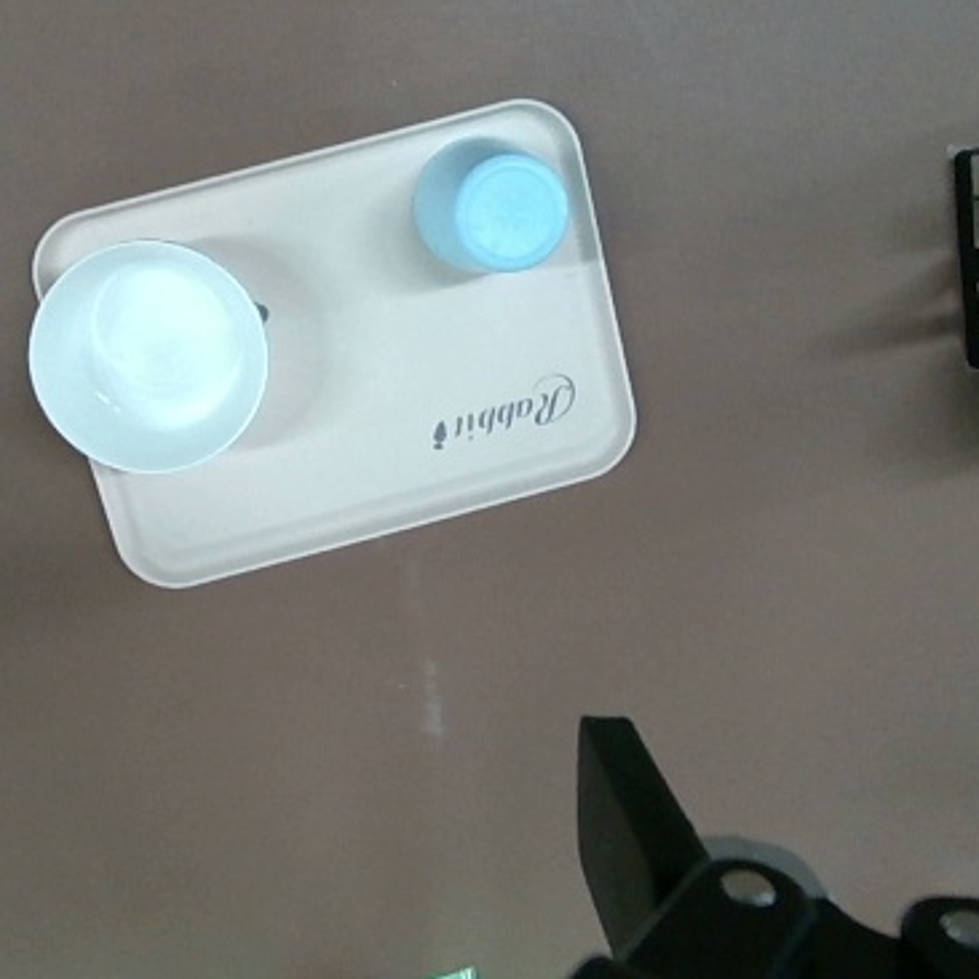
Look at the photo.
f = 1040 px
* **fingers to the white bowl @ 148,335 forward along the gripper's axis:** 0.401 m
* **TCP centering move for the white bowl @ 148,335:** left by 0.095 m, up by 0.034 m
